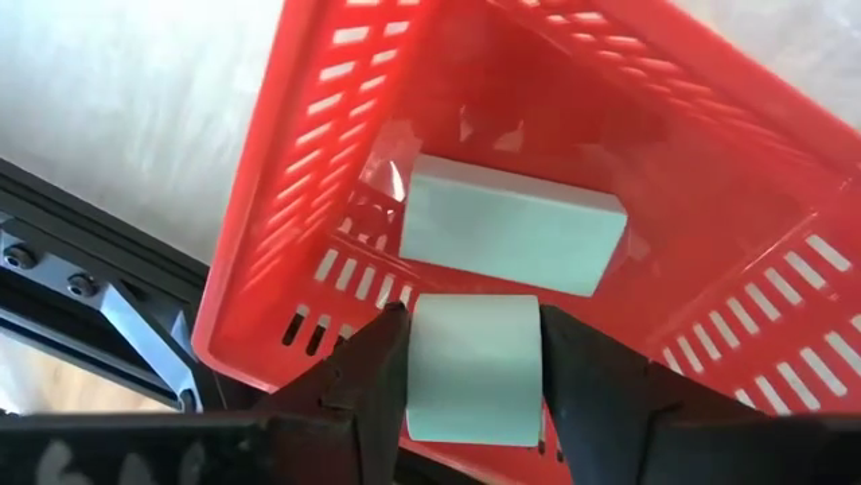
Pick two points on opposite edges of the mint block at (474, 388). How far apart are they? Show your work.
Physical span ~ 3.3 cm
Edges: (474, 295), (474, 443)
Span in the image = 443 - 295 = 148 px
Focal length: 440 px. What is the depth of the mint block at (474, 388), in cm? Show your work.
Depth = focal length * physical span / span in the image = 440 * 3.3 / 148 = 9.8 cm
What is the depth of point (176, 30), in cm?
13.1
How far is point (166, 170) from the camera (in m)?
0.161
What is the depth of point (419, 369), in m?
0.094
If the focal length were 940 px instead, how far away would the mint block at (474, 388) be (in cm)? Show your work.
Depth = focal length * physical span / span in the image = 940 * 3.3 / 148 = 21.0 cm
